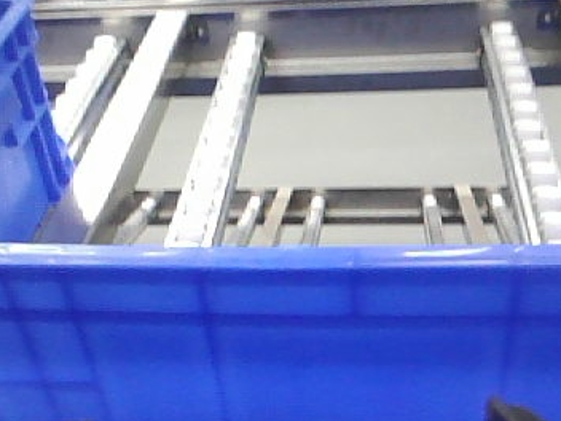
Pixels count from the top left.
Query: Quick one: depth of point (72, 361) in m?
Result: 0.392 metres
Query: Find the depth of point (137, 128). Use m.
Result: 0.767 metres
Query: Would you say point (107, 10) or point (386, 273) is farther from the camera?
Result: point (107, 10)
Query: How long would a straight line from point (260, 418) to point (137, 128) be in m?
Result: 0.427 metres
